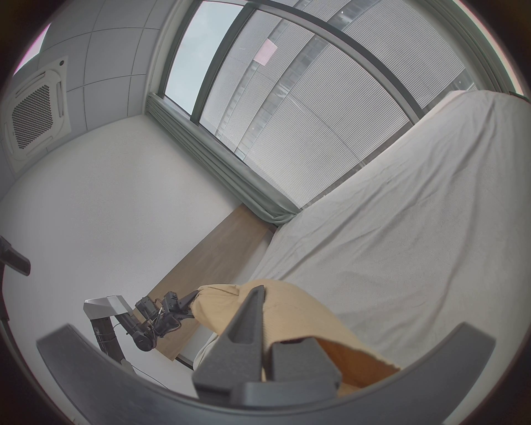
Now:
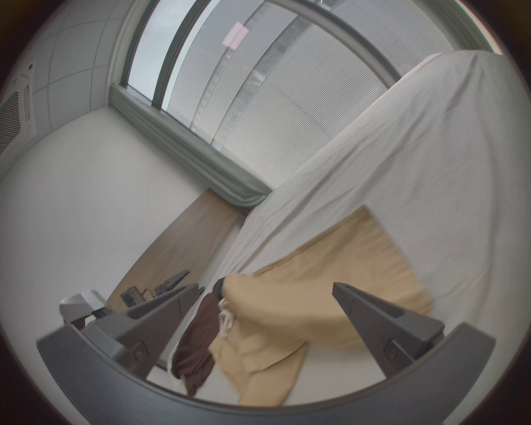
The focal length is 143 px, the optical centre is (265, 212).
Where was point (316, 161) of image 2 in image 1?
[344, 192]
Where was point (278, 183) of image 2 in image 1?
[305, 201]
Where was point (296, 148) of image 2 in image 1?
[325, 174]
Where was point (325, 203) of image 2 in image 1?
[353, 237]
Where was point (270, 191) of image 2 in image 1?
[299, 211]
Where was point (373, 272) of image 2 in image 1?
[382, 291]
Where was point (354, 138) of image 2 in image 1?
[379, 178]
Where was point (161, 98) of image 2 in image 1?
[199, 114]
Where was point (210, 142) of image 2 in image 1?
[245, 161]
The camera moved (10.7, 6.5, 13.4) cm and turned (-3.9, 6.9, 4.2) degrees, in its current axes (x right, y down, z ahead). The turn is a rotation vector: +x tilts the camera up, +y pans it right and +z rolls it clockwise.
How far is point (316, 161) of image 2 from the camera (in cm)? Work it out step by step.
Match in image 1: (344, 192)
Lens distortion: too large to triangulate
Depth by eye ≈ 77.0 cm
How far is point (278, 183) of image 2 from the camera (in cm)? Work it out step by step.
Match in image 1: (305, 201)
Lens distortion: small
With the camera's turn undone = (305, 201) rotated by (3.9, -6.9, -4.2) degrees = (286, 189)
Shift in x = 286 - 278 = 8 px, too small to triangulate
Depth by eye ≈ 131.7 cm
